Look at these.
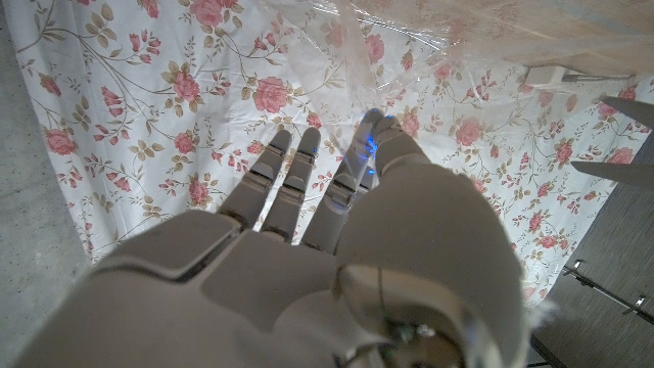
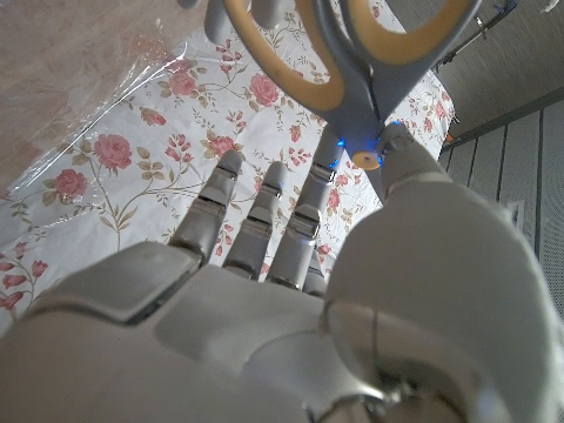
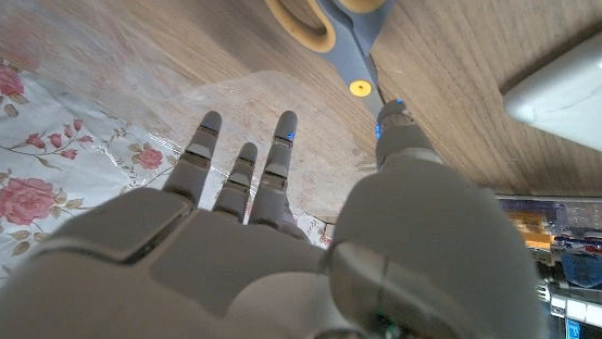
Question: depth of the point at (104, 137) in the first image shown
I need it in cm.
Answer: 53.2

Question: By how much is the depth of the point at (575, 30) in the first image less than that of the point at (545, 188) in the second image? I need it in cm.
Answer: 85.6

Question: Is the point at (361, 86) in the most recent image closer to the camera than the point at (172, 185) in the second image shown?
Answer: Yes

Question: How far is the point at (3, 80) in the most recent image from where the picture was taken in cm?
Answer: 41.1

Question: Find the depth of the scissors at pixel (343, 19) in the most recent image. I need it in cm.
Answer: 14.6

